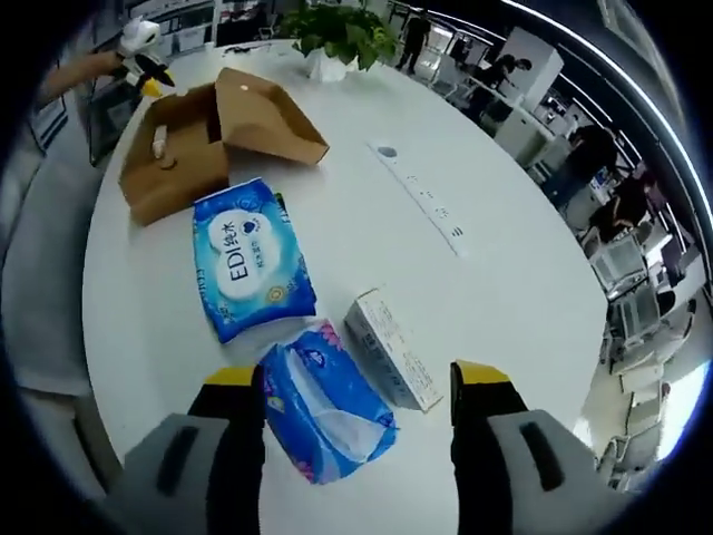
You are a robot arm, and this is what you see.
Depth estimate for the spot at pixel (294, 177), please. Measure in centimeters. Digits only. 33.8
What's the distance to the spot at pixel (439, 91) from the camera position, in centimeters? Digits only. 221.0
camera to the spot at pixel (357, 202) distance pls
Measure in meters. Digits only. 0.341
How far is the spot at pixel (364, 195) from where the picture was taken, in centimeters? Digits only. 35.2
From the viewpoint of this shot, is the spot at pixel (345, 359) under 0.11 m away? no
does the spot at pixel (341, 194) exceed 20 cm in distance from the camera yes
